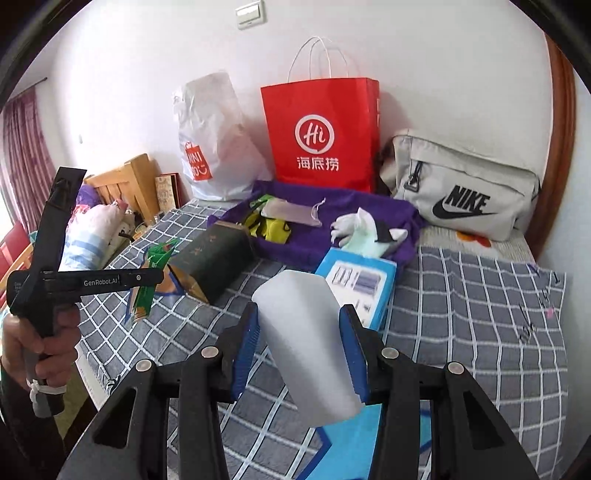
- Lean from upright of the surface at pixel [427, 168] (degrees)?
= 13
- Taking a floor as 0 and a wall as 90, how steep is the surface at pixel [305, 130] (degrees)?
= 90
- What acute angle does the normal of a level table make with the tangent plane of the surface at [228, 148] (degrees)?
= 5
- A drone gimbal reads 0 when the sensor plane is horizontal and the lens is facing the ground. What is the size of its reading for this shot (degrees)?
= 54
